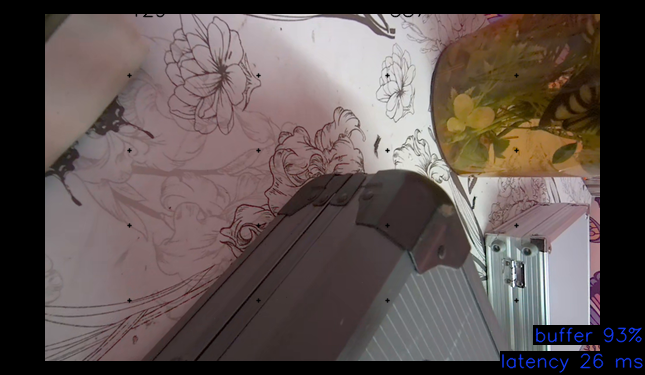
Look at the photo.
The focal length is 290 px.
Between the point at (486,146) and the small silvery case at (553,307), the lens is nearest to the point at (486,146).
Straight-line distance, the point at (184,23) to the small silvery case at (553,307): 47 centimeters.
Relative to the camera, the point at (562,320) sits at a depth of 39 centimeters.
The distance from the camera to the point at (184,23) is 17 centimeters.
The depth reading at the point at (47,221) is 12 centimeters.
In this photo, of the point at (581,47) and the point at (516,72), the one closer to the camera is the point at (581,47).
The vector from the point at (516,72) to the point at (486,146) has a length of 6 centimeters.
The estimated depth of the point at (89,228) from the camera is 13 centimeters.
